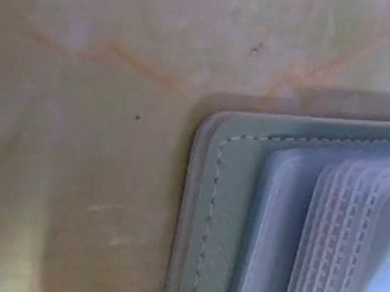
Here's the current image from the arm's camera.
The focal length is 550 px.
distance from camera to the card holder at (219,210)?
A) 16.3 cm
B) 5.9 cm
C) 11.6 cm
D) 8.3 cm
D) 8.3 cm
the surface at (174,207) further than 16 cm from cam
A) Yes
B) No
B) No
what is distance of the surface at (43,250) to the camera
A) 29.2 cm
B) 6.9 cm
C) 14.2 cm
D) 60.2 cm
B) 6.9 cm
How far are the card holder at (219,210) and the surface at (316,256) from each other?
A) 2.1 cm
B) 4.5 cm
A) 2.1 cm
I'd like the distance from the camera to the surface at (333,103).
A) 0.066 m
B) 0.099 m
B) 0.099 m
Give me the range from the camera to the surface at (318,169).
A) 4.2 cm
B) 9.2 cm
B) 9.2 cm
